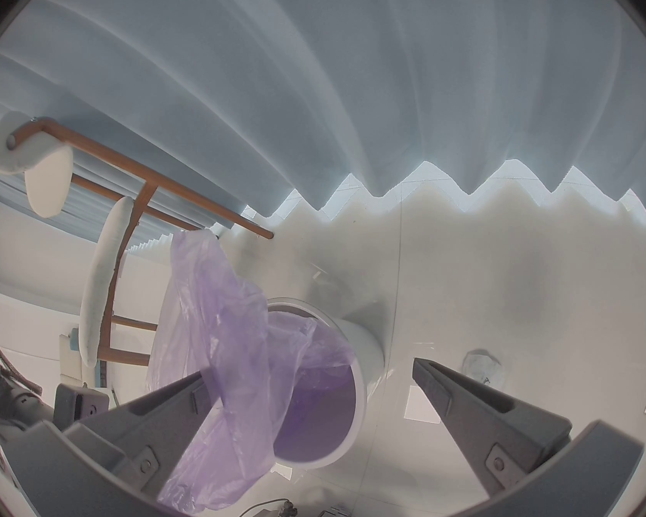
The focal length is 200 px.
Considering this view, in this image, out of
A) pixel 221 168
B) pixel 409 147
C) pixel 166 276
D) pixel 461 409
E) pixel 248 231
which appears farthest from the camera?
pixel 166 276

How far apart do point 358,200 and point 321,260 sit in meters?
0.195

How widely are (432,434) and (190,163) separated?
0.802 m

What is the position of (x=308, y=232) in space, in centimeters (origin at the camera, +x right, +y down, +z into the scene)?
(-4.3, -7.7, 59.3)

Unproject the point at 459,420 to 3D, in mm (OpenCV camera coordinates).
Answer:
(52, 61, 53)

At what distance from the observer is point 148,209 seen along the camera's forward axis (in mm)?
560

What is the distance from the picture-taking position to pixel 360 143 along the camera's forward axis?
0.316 metres

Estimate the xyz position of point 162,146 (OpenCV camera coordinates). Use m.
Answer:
(-0.359, -0.256, 0.342)

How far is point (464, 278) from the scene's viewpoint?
1.184ft

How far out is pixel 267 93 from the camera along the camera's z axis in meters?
0.280

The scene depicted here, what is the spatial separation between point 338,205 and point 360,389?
48.6 centimetres

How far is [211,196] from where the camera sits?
0.549 m

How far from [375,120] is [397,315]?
37.7 centimetres

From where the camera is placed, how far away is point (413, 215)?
45.8 cm

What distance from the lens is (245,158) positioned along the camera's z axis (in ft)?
1.538

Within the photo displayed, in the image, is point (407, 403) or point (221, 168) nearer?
point (407, 403)

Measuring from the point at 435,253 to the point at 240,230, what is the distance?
2.260ft

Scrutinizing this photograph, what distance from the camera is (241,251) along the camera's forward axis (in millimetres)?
718

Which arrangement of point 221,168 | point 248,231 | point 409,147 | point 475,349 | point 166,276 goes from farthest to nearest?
point 166,276
point 248,231
point 221,168
point 409,147
point 475,349

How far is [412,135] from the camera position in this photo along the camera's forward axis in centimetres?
35.2

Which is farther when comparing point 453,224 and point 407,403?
point 453,224

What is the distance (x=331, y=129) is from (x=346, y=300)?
0.376 meters

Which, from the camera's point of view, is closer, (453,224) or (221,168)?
(453,224)
